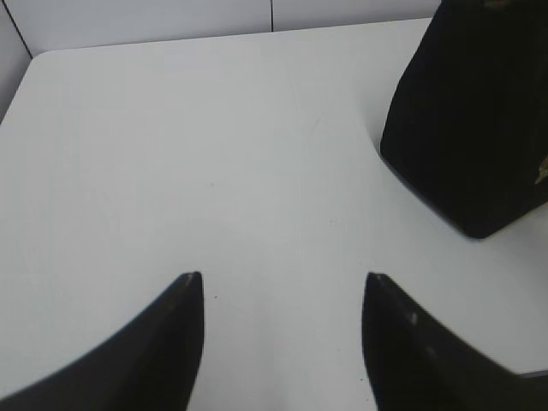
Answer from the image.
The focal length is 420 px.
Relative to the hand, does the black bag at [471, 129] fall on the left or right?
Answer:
Confirmed: right.
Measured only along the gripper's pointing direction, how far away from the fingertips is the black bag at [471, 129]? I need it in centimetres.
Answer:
Estimated 22.7 centimetres.
